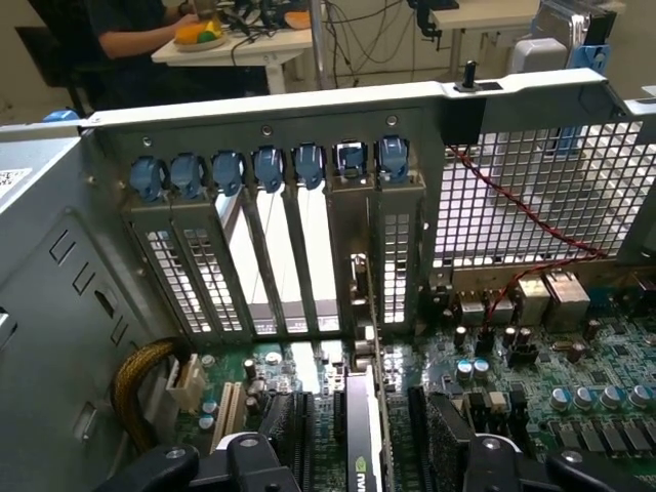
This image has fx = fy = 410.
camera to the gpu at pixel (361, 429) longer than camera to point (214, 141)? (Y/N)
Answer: N
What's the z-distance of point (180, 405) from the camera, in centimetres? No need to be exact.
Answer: roughly 23 cm
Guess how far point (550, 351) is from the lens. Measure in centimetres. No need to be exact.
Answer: roughly 24 cm
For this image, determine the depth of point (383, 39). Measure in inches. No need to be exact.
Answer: roughly 88 in
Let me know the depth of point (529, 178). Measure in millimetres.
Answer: roughly 208 mm
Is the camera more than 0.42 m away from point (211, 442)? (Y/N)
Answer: N
